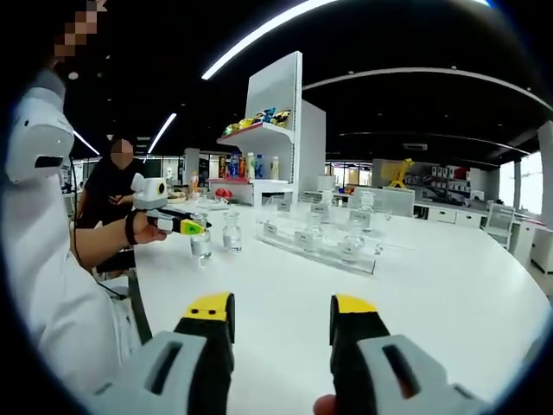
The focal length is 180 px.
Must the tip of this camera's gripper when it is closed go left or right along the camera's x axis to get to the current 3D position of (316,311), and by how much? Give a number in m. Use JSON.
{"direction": "right", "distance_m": 0.033}

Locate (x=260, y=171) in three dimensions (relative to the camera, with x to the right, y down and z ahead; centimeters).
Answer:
(-19.8, -30.6, 147.7)

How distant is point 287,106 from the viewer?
129.0cm

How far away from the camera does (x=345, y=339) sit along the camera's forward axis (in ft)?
0.199

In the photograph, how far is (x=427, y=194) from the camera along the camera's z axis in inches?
162.56

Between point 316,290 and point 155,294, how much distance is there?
260 millimetres

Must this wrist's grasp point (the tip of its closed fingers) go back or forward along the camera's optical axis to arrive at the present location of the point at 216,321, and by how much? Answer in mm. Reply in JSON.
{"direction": "back", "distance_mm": 56}

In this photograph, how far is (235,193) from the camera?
3.985 feet

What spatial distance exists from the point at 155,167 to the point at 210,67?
4.847m

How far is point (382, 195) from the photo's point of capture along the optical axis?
108.1cm

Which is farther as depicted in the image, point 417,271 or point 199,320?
point 417,271

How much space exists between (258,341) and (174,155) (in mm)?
7054

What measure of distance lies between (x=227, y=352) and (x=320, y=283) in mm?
257

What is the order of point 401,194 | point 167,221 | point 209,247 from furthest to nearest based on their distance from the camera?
point 401,194, point 209,247, point 167,221

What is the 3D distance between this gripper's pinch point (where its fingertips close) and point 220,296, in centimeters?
5.9

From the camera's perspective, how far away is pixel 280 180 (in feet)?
4.158

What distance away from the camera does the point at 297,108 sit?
49.41 inches

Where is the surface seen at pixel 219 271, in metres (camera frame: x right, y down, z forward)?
(-0.122, 0.119, 0.314)

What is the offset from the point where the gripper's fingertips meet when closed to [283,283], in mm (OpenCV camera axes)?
(-12, 72, 167)

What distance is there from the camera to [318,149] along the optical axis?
3478 millimetres

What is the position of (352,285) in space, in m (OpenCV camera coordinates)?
(0.118, 0.134, 0.282)

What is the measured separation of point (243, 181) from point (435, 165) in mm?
5596

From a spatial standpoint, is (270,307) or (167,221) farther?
(167,221)

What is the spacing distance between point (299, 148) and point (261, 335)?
131.0 centimetres

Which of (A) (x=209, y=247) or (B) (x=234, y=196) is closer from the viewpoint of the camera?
(A) (x=209, y=247)

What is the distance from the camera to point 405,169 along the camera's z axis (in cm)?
214.8

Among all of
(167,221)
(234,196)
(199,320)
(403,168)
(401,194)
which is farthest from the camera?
(403,168)
